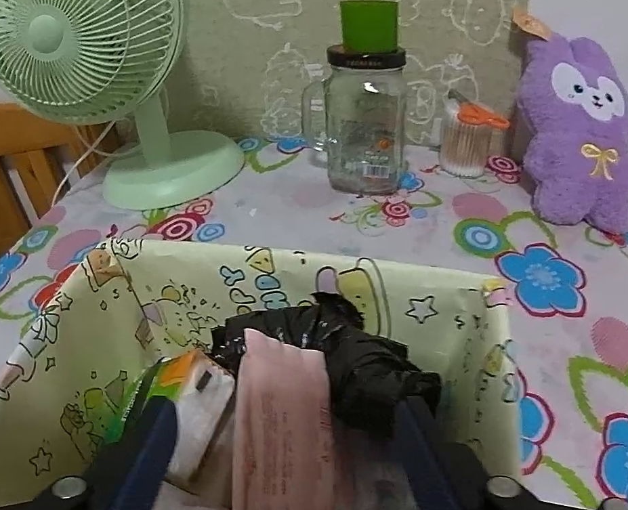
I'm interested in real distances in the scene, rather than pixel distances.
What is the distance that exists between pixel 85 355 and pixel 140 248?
0.196ft

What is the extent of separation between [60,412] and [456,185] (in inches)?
15.86

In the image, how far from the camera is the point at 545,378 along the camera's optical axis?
0.232 m

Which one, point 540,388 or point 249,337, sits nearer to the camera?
point 249,337

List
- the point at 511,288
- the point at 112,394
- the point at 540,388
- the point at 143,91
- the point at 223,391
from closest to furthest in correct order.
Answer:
the point at 223,391, the point at 112,394, the point at 540,388, the point at 511,288, the point at 143,91

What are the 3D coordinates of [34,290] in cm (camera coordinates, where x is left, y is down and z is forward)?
(25.4, 2.7, 32.0)

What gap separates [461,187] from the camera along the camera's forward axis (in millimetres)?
418

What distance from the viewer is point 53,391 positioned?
15.3 cm

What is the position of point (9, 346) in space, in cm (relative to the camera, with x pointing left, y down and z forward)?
(24.6, 6.8, 26.7)

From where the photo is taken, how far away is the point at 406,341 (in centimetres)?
18.6

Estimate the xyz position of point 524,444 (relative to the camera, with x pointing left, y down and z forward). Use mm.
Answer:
(-122, 104, 198)

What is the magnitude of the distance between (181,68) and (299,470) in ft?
1.720

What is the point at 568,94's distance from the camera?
0.339 metres

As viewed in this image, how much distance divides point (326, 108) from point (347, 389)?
0.959 ft

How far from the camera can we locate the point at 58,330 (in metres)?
0.161

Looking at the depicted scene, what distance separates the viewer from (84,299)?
17.8 centimetres

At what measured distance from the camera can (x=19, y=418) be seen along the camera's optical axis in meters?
0.132

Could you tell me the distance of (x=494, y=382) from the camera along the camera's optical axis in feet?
0.430

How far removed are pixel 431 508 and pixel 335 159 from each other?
0.353 m

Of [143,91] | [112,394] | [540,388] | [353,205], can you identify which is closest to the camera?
[112,394]

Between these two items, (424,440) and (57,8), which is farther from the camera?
(57,8)

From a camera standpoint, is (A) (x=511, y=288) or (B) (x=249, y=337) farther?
(A) (x=511, y=288)

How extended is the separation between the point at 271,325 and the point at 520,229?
0.288m
